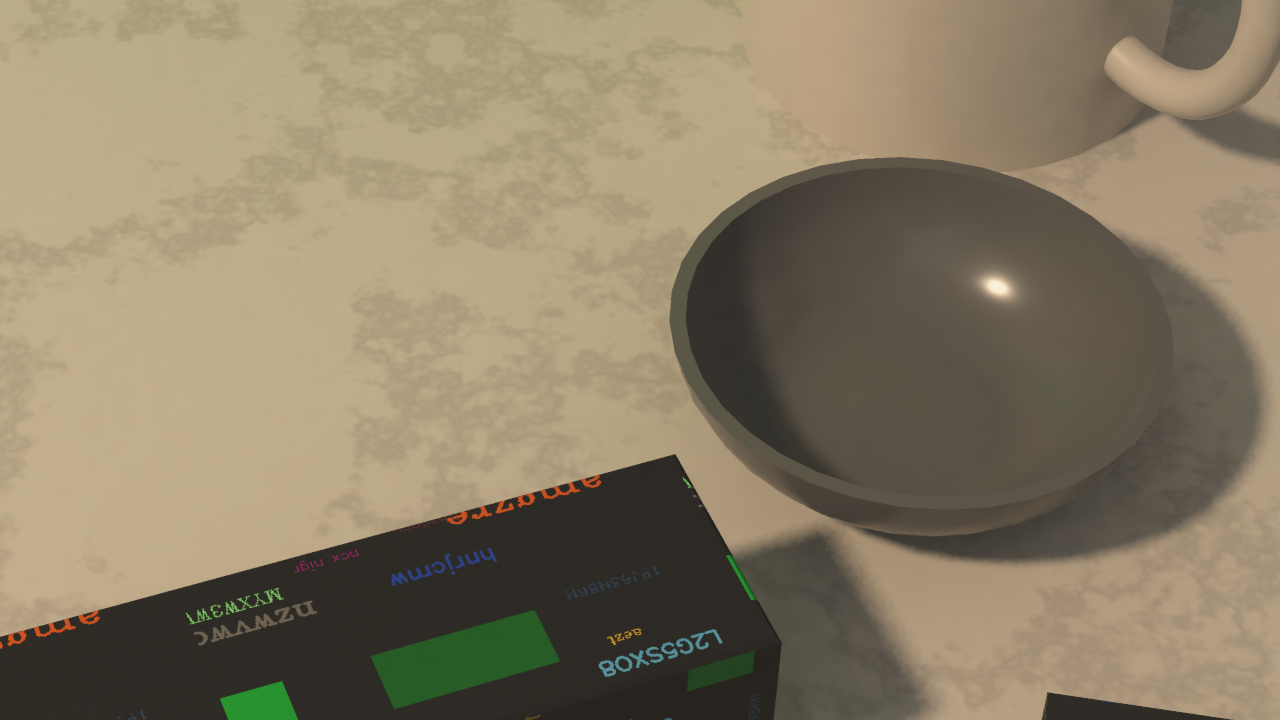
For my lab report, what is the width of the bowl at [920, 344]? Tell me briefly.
Approximately 9.2cm.
